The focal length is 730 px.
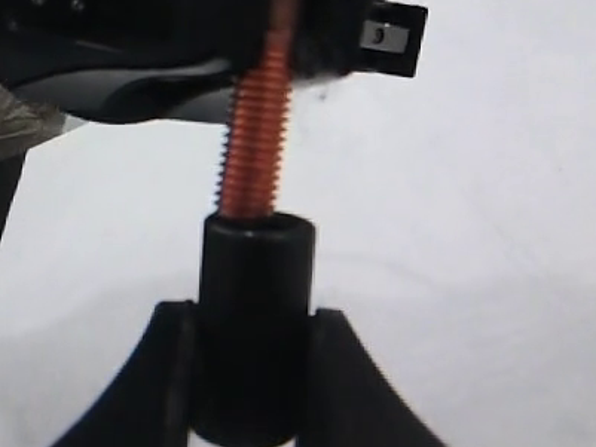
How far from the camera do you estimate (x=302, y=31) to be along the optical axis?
111 mm

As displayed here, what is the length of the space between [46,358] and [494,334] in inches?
9.64

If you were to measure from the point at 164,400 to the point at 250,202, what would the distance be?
0.036 metres

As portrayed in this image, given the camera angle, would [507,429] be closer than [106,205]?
Yes

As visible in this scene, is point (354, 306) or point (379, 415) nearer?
point (379, 415)

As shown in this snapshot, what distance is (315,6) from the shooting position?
4.39 inches

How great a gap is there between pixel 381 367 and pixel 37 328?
0.733 feet

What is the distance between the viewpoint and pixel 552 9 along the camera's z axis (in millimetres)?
511

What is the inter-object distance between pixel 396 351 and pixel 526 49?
0.830 feet

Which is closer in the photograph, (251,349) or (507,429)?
(251,349)

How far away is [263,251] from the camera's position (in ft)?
0.361

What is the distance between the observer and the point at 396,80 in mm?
514

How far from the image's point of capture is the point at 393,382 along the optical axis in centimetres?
31.7

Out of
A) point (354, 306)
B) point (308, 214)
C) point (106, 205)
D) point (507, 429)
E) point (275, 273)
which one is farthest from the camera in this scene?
point (106, 205)

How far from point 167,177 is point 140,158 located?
0.168 ft

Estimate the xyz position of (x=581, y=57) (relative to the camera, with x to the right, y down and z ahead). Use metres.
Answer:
(0.173, -0.102, 0.455)

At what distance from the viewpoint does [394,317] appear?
345 mm

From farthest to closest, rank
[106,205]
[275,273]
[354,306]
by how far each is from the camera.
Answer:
[106,205] > [354,306] > [275,273]

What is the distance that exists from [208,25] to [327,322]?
50 mm

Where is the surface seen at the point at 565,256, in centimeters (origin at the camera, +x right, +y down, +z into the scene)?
(11.9, 1.4, 33.8)

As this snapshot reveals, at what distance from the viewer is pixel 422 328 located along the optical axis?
0.334 m

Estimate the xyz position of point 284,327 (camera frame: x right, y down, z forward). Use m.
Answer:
(-0.002, 0.016, 0.113)

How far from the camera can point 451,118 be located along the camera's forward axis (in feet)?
1.489
